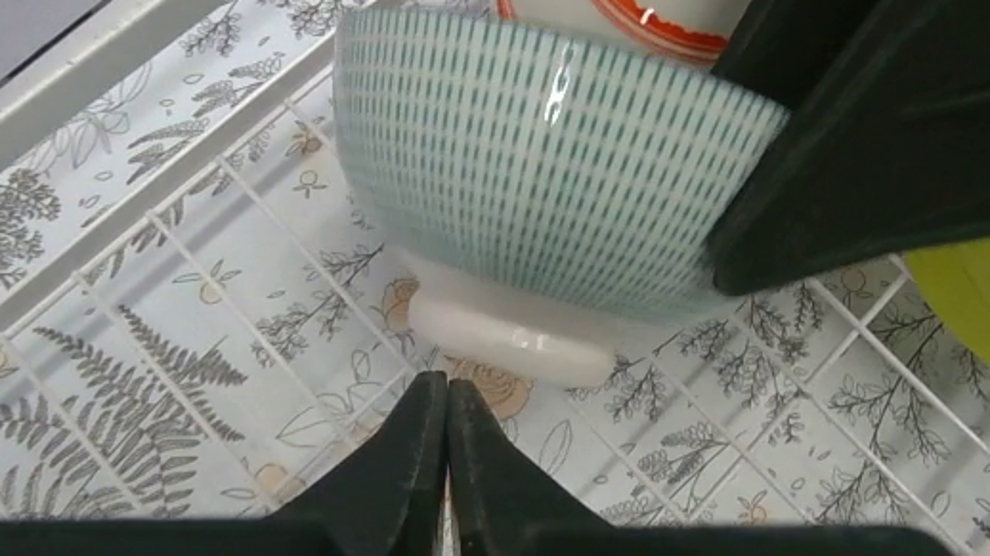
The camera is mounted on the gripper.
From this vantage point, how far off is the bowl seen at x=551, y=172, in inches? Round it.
The camera is 5 in from the bowl seen at x=551, y=172.
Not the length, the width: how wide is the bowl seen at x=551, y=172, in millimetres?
About 66 mm across.
